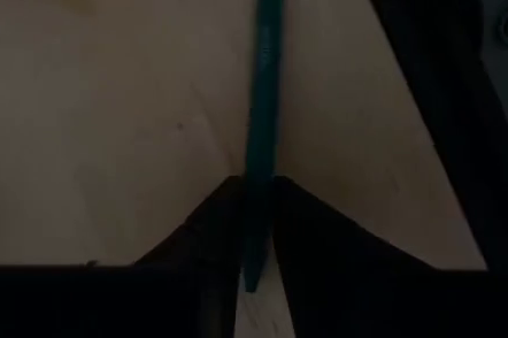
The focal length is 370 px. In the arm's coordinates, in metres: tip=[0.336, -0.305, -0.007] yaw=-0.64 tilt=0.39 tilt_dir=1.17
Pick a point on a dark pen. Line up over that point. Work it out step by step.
Dark pen: at (259, 131)
Spot straight below the gripper: (263, 199)
Error right in the image ~ -0.001 m
Error up in the image ~ 0.019 m
Image right, in the arm's axes = (cos(yaw), sin(yaw)) = (cos(-0.64), sin(-0.64)) = (0.802, -0.597)
Image up, in the arm's axes = (-sin(yaw), cos(yaw)) = (0.597, 0.802)
Move = error right * image right + error up * image up = -0.001 * (0.802, -0.597) + 0.019 * (0.597, 0.802) = (0.011, 0.016) m
Target = tip + move = (0.336, -0.305) + (0.011, 0.016) = (0.347, -0.289) m
Length of the move = sqrt(0.011**2 + 0.016**2) = 0.019 m
Lined up before moving (within 0.02 m)? 0.019 < 0.02, so yes
